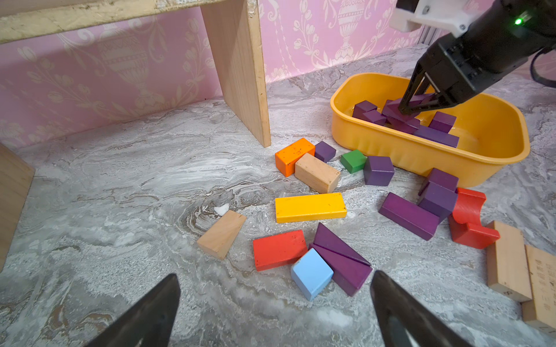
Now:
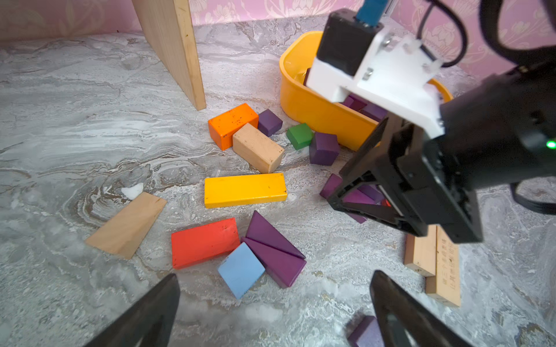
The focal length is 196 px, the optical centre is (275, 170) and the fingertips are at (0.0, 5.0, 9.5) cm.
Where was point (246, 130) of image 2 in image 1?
[306, 158]
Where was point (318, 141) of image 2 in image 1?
[372, 164]
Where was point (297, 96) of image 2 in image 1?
[348, 128]
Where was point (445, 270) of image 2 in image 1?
[546, 295]
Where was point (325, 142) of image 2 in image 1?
[379, 164]
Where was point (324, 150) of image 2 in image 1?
[379, 171]
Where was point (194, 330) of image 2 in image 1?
[274, 323]
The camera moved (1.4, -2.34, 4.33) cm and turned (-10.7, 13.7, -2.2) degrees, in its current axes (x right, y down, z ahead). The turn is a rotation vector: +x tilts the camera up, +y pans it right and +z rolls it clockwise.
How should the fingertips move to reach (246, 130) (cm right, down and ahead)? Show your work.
Same point in image 1: (306, 158)
Lens distortion: small
With the camera's turn undone = (306, 158) rotated by (10.7, -13.7, 2.2) degrees = (260, 121)
Disparity in x = 260 - 246 = 14 px
Pixels from centre = 260 - 275 = -15 px
Depth = (focal length × move right - pixels from centre × move ahead) / disparity = (196 × 1.4 - (-15) × 4.33) / 14 = (274.4 - (-64.95)) / 14 = 339.35 / 14 = 24.2 cm
Right of the camera ≈ -3.7 cm
Down from the camera ≈ -4.6 cm
From the fingertips = (right, down, depth) - fingertips = (-3.7, -4.6, 24.2) - (0.0, 5.0, 9.5) = (-3.7, -9.6, 14.7) cm
Is that point where the fingertips would close? no
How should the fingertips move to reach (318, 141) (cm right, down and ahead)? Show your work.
Same point in image 1: (372, 164)
Lens distortion: small, but non-square pixels can throw off triangulation
Depth by eye ≈ 25.1 cm
Right of the camera ≈ 5.4 cm
Down from the camera ≈ -3.4 cm
From the fingertips = (right, down, depth) - fingertips = (5.4, -3.4, 25.1) - (0.0, 5.0, 9.5) = (5.4, -8.4, 15.6) cm
Is that point where the fingertips would close? no
